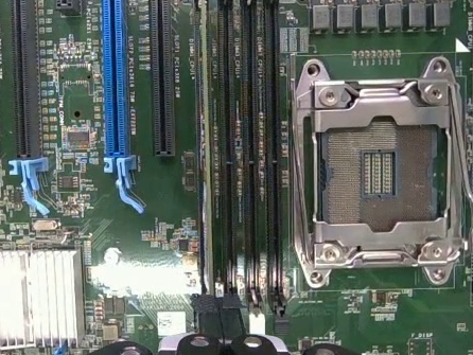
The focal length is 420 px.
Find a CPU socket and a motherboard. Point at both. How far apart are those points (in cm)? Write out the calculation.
CPU socket: at (382, 183), depth ≈ 18.7 cm
Motherboard: at (144, 106), depth ≈ 19.0 cm
Difference in the image plane ≈ 11.3 cm
Depth difference = 19.0 − 18.7 = 0.3 cm
Distance = √(difference in the image plane² + depth difference²) = √(11.3² + 0.3²) = 11.3 cm
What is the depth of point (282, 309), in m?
0.18
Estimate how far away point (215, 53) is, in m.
0.19
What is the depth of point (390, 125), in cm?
18.5
